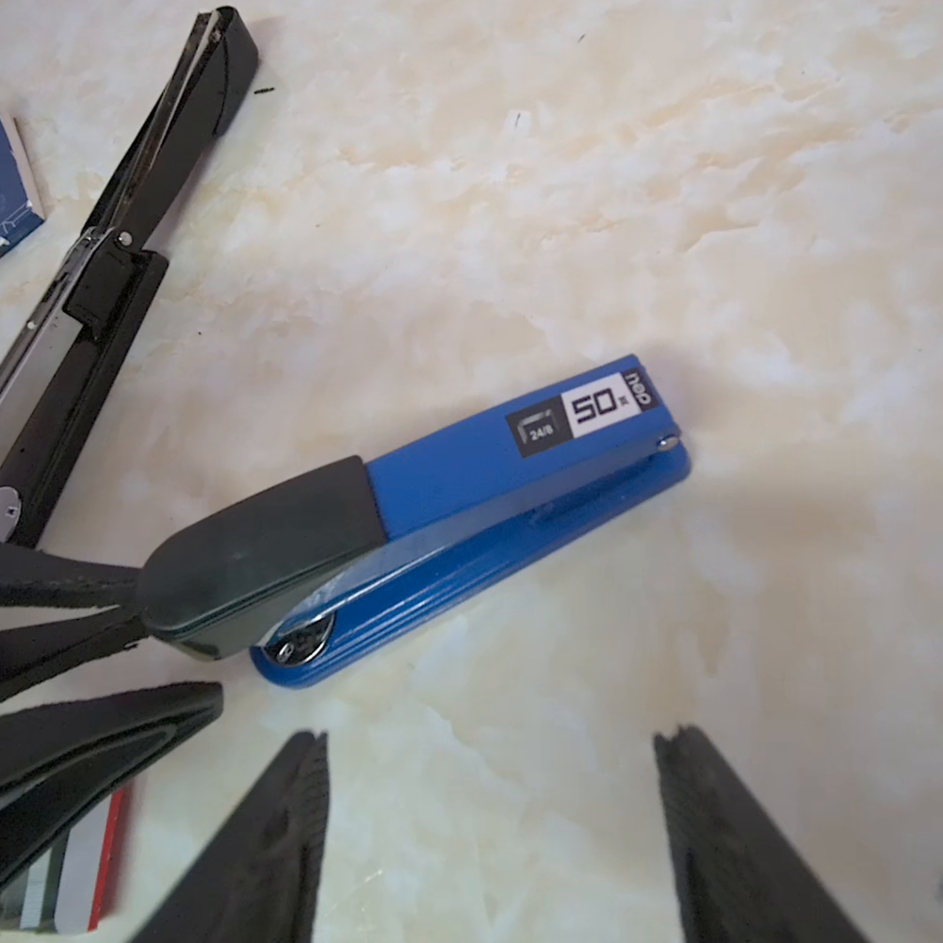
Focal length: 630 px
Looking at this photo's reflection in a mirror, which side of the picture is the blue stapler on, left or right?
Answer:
right
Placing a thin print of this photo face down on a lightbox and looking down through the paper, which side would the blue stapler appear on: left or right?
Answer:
right
